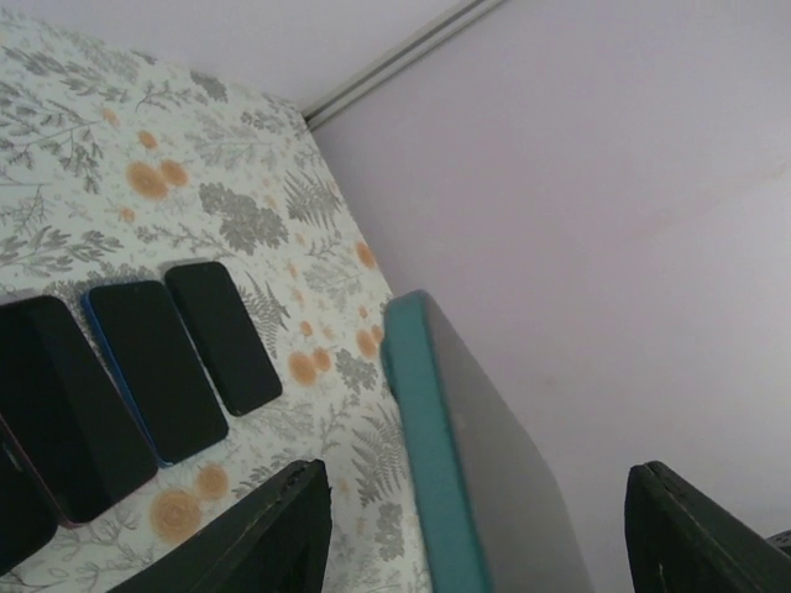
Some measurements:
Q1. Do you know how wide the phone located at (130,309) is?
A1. 6.7 centimetres

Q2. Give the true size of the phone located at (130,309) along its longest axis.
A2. 14.5 centimetres

